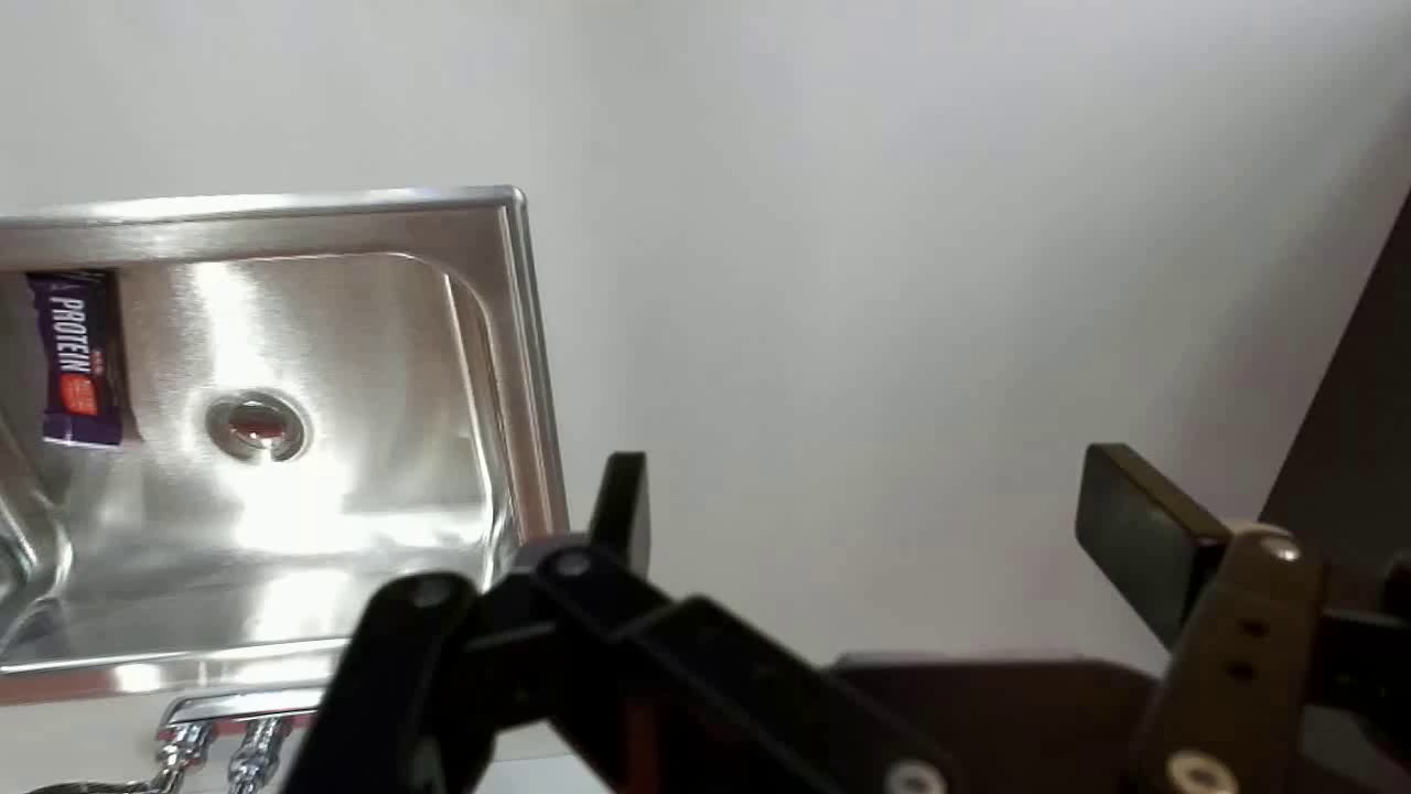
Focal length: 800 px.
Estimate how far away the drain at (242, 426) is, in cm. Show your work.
True size ≈ 6.9 cm
Edges: (207, 426), (302, 426)
Apparent size = 302 − 207 = 95 px
Distance = focal length × true size / apparent size = 800 × 6.9 / 95 = 58.1 cm
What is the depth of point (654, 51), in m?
0.400
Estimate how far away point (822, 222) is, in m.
0.457
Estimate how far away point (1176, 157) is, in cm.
45.9
